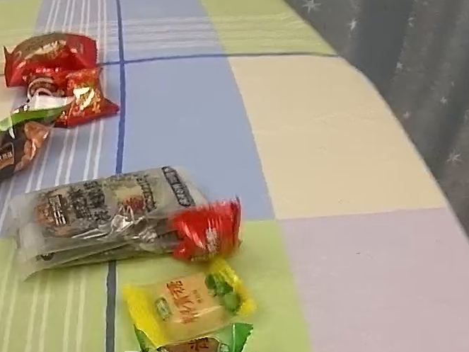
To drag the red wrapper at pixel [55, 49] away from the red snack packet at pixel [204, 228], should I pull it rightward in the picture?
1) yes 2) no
2)
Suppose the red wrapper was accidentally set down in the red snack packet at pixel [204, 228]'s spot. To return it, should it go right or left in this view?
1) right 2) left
2)
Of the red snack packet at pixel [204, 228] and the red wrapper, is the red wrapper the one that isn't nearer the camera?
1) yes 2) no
1)
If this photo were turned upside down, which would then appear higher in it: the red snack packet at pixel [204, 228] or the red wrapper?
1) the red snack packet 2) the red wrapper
1)
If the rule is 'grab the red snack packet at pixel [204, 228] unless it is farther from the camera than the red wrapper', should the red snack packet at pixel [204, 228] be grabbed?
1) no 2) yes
2)
